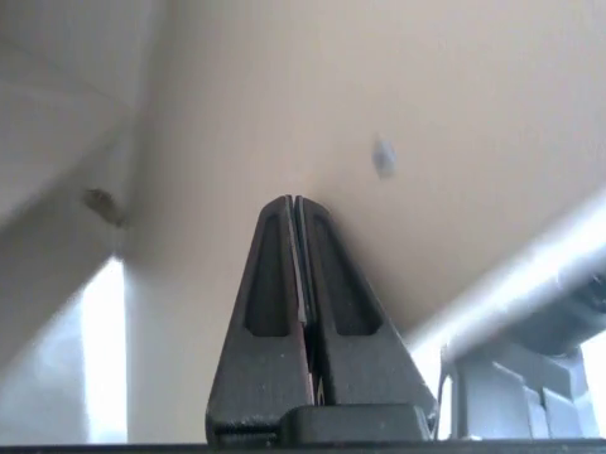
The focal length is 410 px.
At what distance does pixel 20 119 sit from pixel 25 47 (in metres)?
0.101

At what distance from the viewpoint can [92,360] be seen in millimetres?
627

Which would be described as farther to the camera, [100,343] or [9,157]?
[100,343]

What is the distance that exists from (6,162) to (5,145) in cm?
2.0

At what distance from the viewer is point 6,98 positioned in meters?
0.388

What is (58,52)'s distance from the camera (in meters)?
0.416

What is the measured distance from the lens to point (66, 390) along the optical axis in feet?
1.956

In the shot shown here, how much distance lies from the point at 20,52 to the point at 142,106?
159 mm

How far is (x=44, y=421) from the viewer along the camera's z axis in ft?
1.846

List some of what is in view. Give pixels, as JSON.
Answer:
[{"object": "pale panel", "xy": [467, 88]}]

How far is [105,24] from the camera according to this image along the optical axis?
38.2 cm

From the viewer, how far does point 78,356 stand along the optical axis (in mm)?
624

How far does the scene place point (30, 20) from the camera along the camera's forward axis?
401 millimetres

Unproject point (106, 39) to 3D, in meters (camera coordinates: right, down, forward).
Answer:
(-0.195, -0.187, 0.392)

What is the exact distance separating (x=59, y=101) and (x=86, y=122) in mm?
37

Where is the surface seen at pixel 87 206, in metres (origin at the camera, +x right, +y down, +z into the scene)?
(-0.301, -0.029, 0.547)

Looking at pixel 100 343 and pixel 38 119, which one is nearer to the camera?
pixel 38 119
